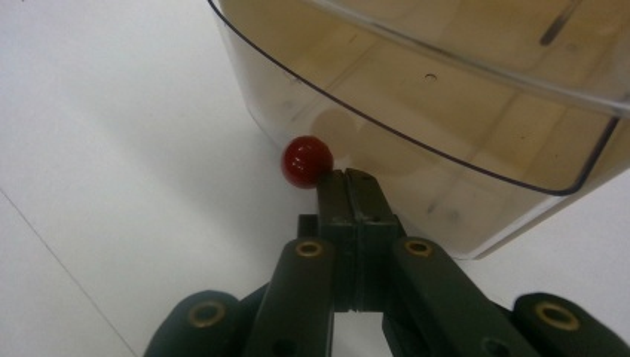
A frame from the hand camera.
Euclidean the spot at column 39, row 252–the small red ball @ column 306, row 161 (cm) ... 14.3
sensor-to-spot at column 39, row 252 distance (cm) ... 15.4
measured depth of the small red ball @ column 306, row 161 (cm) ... 10.9
